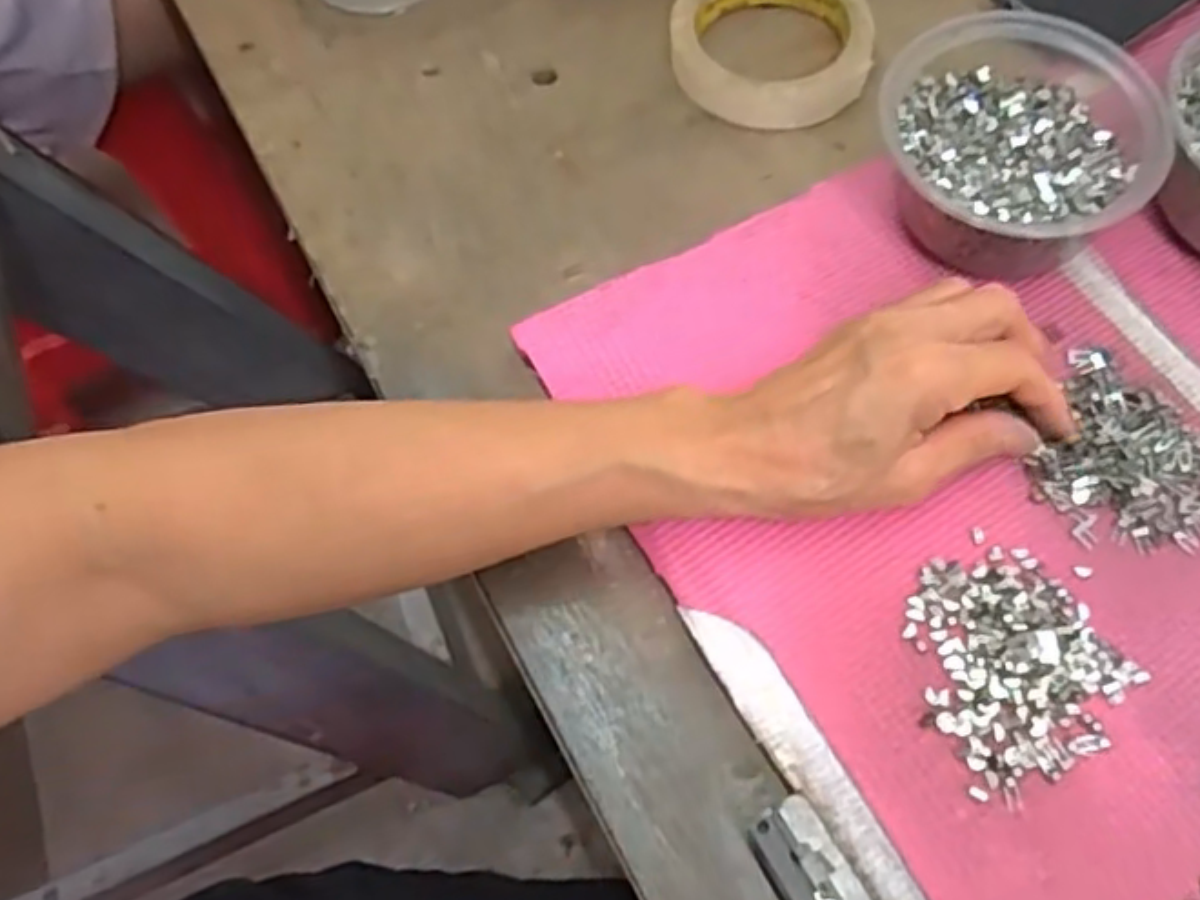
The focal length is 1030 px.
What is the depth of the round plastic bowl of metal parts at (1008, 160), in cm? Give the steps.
Edges: (882, 140), (1174, 140)
True span ≈ 12.7 cm
Apparent span = 1174 − 882 = 292 px
Depth = focal length × true span / apparent span = 1030 × 12.7 / 292 = 44.8 cm
